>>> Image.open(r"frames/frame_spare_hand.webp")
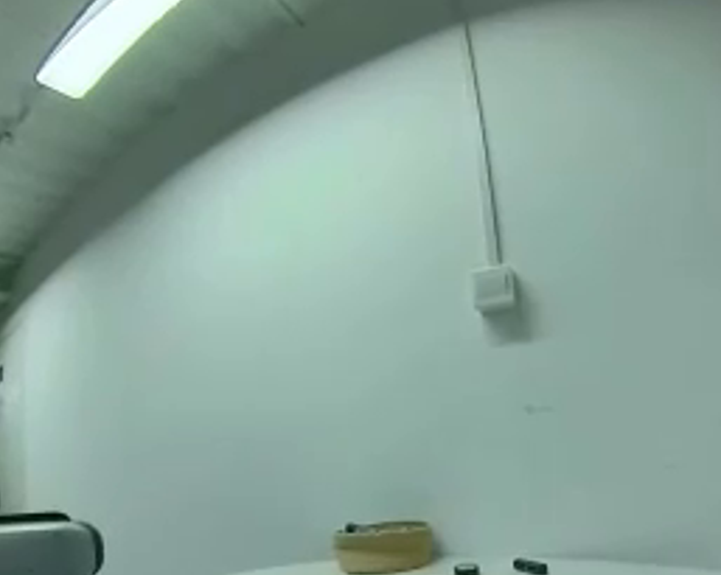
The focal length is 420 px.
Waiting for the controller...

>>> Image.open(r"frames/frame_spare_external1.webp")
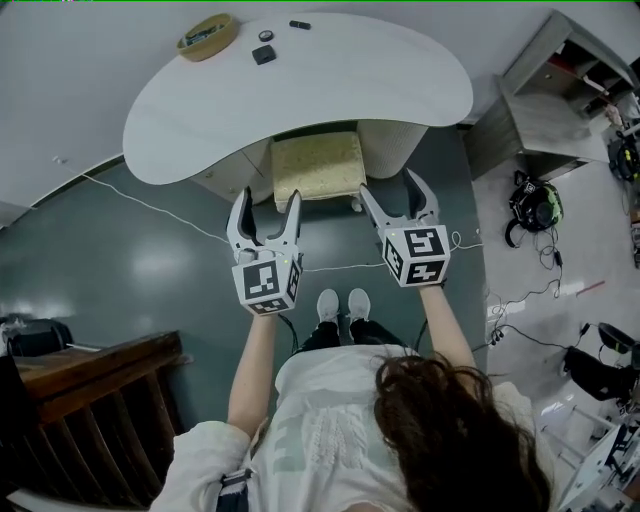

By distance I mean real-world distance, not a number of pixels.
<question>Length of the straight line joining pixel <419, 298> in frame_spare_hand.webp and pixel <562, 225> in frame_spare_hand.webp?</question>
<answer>It comes to 0.37 meters.</answer>
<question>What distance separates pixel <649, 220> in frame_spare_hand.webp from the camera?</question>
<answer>It's about 0.80 meters away.</answer>
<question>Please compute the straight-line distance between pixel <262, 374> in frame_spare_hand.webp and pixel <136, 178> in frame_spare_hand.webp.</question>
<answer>Estimated: 1.34 meters.</answer>
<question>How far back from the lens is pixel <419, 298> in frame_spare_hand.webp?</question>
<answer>Somewhere near 1.03 meters.</answer>
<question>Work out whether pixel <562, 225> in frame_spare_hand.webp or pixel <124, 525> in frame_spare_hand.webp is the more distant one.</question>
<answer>It's pixel <124, 525> in frame_spare_hand.webp.</answer>
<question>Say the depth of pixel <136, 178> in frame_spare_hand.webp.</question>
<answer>The camera is 2.02 meters from pixel <136, 178> in frame_spare_hand.webp.</answer>
